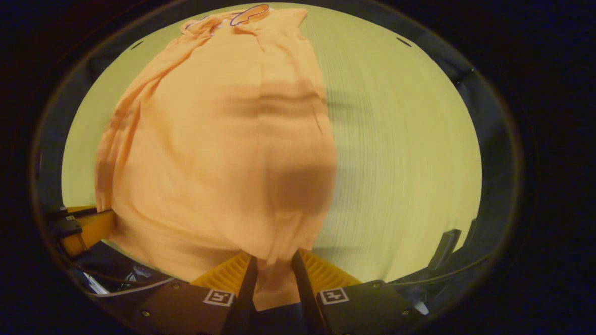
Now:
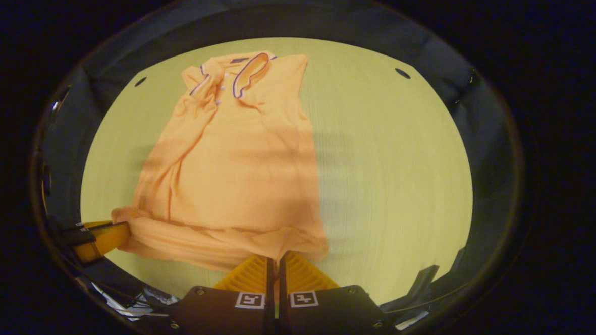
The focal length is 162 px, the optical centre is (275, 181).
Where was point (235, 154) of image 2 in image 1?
[223, 63]
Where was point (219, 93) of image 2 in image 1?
[215, 29]
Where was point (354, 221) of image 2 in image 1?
[372, 134]
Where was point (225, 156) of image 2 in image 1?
[211, 66]
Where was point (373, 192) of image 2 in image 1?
[389, 109]
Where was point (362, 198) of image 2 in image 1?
[377, 111]
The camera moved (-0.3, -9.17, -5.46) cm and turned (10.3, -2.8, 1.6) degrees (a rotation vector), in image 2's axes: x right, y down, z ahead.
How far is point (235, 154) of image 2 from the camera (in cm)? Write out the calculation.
Match in image 1: (223, 63)
Lens distortion: too large to triangulate
Depth ≈ 22.5 cm
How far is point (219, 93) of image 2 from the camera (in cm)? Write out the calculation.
Match in image 1: (215, 29)
Lens distortion: too large to triangulate
Depth ≈ 25.0 cm
